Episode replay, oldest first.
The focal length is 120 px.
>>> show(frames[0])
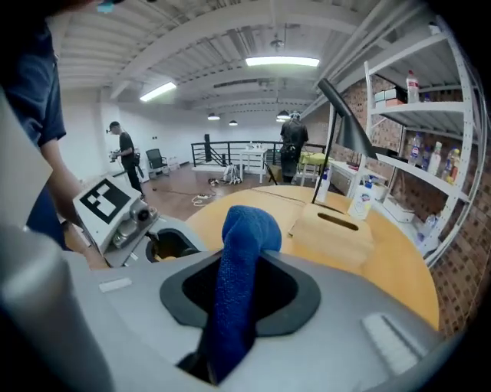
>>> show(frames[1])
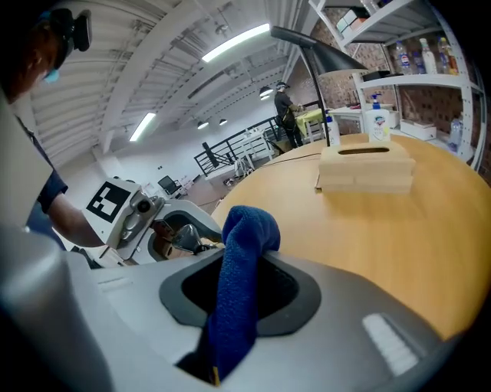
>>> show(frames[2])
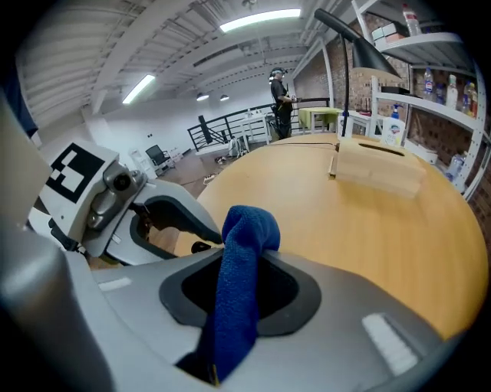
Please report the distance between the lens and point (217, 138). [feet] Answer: 11 feet.
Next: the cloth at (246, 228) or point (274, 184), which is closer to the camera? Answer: The cloth at (246, 228).
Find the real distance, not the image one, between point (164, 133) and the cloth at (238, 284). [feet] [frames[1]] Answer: 18 feet.
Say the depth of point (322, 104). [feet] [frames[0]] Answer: 9 feet.
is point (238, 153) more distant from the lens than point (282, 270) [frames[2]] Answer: Yes.
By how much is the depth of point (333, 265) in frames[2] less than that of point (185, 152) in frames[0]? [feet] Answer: 14 feet.
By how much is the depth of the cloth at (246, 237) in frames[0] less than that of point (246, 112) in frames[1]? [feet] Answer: 14 feet.
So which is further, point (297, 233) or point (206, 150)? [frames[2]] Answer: Point (206, 150).
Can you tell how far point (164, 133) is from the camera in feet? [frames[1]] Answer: 13 feet.
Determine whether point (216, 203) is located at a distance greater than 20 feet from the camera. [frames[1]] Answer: No.
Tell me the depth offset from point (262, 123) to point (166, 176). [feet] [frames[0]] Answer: -3 feet.
